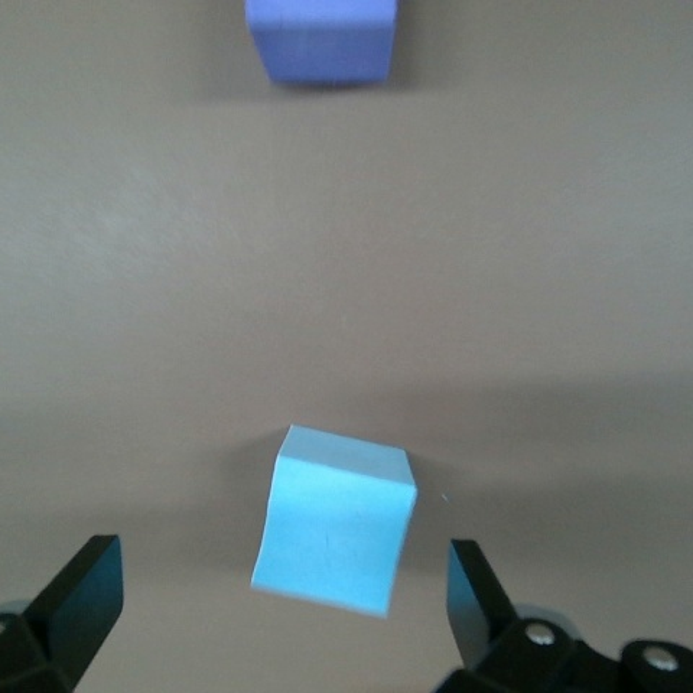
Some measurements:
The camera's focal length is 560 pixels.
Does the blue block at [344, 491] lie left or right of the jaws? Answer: Right.
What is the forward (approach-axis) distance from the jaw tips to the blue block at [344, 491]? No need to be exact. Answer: Around 0.07 m.
